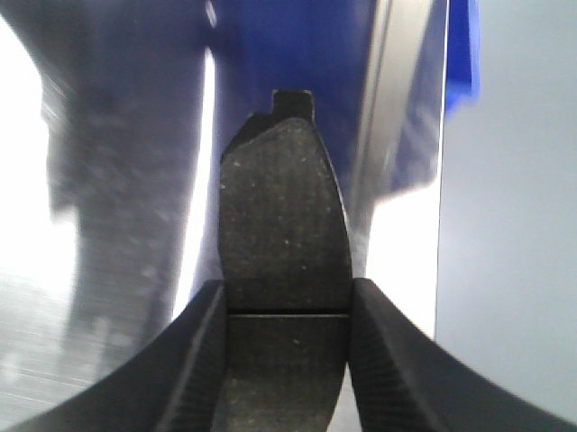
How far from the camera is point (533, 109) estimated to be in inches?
45.14

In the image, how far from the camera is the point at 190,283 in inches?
12.75

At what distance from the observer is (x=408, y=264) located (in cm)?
32.3

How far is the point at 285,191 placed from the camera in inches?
4.58

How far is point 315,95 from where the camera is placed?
0.385 m

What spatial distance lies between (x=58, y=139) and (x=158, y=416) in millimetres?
359

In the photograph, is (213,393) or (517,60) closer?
(213,393)

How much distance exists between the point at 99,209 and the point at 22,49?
180mm

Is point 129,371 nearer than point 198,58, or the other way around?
point 129,371

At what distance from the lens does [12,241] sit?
0.337 m

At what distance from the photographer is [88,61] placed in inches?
15.62

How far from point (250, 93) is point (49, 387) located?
0.881ft

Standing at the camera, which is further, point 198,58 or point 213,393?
point 198,58

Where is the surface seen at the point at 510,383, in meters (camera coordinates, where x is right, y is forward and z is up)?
(0.473, 0.953, -0.388)

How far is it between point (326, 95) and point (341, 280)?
28.9cm

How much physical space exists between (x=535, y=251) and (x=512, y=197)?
14.0cm

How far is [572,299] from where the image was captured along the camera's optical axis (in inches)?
37.15

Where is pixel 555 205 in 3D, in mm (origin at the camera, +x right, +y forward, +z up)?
(644, 1078, -9)

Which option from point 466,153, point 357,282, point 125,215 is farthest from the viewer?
point 466,153

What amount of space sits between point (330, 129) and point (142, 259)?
0.182 meters

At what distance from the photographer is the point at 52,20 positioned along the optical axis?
415 millimetres

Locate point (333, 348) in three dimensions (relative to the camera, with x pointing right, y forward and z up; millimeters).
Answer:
(13, 124, -41)

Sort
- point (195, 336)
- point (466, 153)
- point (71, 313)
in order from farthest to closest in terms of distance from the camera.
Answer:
point (466, 153), point (71, 313), point (195, 336)
